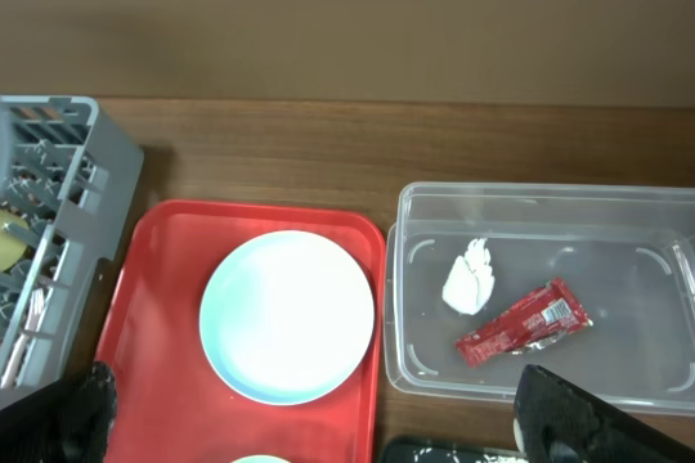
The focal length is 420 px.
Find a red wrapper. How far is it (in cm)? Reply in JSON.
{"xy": [546, 314], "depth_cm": 41.6}
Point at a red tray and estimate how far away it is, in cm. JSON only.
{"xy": [185, 419], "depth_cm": 42.5}
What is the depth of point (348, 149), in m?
0.540
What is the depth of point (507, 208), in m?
0.409
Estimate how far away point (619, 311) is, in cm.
42.5
